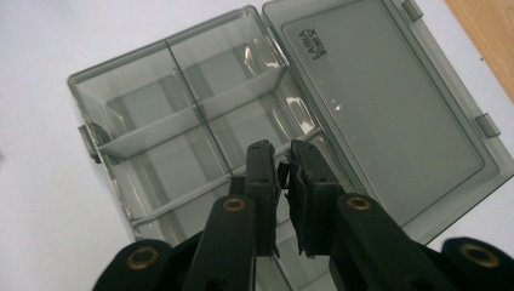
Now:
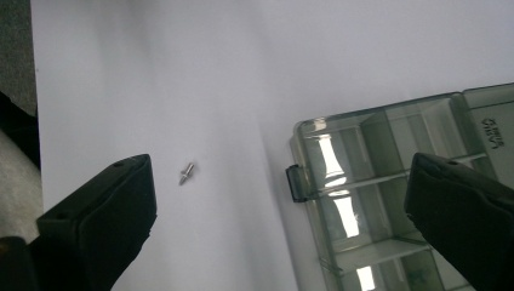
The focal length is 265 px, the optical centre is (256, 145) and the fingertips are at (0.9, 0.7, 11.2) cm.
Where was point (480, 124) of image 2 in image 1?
[297, 36]
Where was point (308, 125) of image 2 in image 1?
[83, 82]
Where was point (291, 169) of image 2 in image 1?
[82, 130]
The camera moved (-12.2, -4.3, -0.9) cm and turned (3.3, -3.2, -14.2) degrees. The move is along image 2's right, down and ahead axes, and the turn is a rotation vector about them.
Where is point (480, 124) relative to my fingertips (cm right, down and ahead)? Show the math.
Match in image 1: (297, 36)
Lens distortion: small
Corrected for the turn = (297, 36) rotated by (-3.3, 3.2, 14.2) degrees = (335, 67)
Parallax in x = 335 - 480 = -145 px
Pixels from centre = 335 - 256 = 79 px
Depth = (focal length · move right - pixels from centre · move ahead) / parallax = (265 · (-12.2) - 79 · (-0.9)) / (-145) = (-3233 - (-71.1)) / (-145) = -3161.9 / (-145) = 21.8 cm
Right of the camera ≈ 18.7 cm
Down from the camera ≈ -1.8 cm
From the fingertips = (right, down, depth) - fingertips = (18.7, -1.8, 21.8) - (0.9, 0.7, 11.2) = (17.8, -2.5, 10.6) cm
Is that point where the fingertips would close? no
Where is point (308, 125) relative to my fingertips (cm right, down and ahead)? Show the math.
Match in image 1: (83, 82)
Lens distortion: small
Corrected for the turn = (83, 82) rotated by (-3.3, 3.2, 14.2) degrees = (123, 63)
Parallax in x = 123 - 308 = -185 px
Pixels from centre = 123 - 256 = -133 px
Depth = (focal length · move right - pixels from centre · move ahead) / parallax = (265 · (-12.2) - (-133) · (-0.9)) / (-185) = (-3233 - 119.7) / (-185) = -3352.7 / (-185) = 18.1 cm
Right of the camera = (x - centre x) · depth / focal length = (308 - 256) · 18.1 / 265 = 3.6 cm
Down from the camera = (y - centre y) · depth / focal length = (125 - 145) · 18.1 / 265 = -1.4 cm
From the fingertips = (right, down, depth) - fingertips = (3.6, -1.4, 18.1) - (0.9, 0.7, 11.2) = (2.7, -2.1, 6.9) cm
Is that point where the fingertips would close? no
